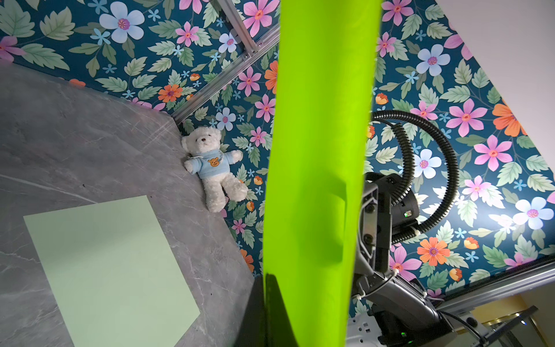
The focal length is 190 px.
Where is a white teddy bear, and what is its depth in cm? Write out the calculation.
Position in the image: (211, 162)
Opposite edges: (196, 128), (236, 201)
Apparent size = sqrt((236 - 196)**2 + (201 - 128)**2) = 83 px
Physical size ~ 30.0 cm
Depth = focal length * physical size / apparent size = 190 * 30.0 / 83 = 68.7 cm
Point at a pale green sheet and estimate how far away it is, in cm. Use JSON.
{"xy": [120, 288], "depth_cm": 35.2}
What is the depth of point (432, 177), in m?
0.62
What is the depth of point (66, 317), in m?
0.28
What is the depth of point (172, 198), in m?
0.57
